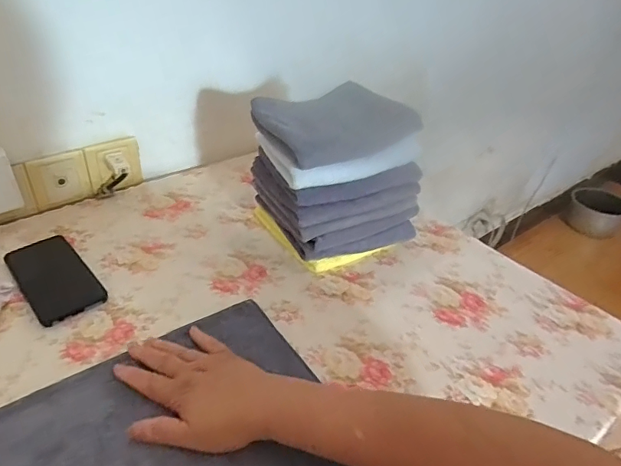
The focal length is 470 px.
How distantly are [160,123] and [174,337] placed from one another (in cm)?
44.0

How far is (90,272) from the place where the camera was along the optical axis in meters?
0.590

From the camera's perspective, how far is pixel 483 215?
1.707 metres

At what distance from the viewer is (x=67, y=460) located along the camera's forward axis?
1.275 feet

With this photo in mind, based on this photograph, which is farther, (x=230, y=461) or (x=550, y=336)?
(x=550, y=336)

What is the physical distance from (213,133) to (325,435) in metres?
0.604

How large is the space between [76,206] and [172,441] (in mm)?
467

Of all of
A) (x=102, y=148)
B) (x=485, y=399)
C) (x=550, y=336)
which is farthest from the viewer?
(x=102, y=148)

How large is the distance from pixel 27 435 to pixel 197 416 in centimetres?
15.3

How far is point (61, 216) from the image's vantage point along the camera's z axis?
27.78 inches

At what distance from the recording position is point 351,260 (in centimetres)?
65.7

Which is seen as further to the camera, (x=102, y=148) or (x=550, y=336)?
(x=102, y=148)

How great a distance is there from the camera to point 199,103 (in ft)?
2.685

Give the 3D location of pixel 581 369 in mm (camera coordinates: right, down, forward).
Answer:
(293, 148, 530)

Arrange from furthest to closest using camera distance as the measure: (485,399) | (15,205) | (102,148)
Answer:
(102,148)
(15,205)
(485,399)

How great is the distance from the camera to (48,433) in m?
0.404

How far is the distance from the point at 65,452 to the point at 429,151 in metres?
1.397

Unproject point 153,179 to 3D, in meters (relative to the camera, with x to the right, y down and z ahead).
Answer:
(-0.274, -0.093, 0.810)

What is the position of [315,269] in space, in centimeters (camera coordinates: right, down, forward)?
(0.7, 4.8, 63.0)

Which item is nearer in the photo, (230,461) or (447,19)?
(230,461)

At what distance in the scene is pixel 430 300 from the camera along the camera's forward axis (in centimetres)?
60.8

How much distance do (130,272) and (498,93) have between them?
1.237m

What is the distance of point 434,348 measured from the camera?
540mm
